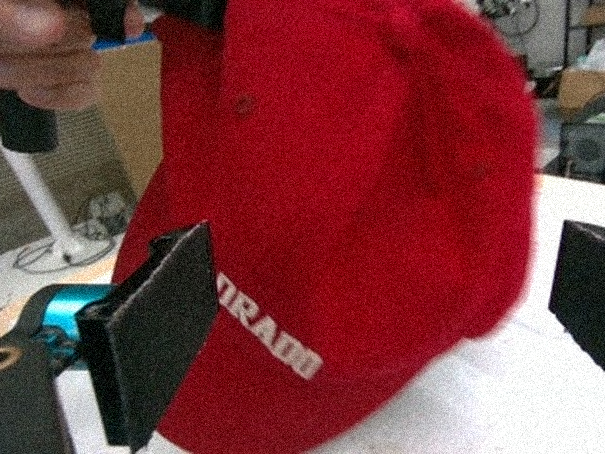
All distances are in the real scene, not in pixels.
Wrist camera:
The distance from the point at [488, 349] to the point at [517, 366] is 0.8 in.
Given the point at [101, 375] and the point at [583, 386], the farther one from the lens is the point at [583, 386].
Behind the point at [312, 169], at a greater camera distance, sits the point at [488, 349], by 4.9 in.
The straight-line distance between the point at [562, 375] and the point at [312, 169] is 8.1 in.
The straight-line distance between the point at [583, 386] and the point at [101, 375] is 10.0 in.
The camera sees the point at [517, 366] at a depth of 9.6 in.
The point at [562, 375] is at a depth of 9.0 in.
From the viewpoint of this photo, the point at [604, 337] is 3.1 in away.
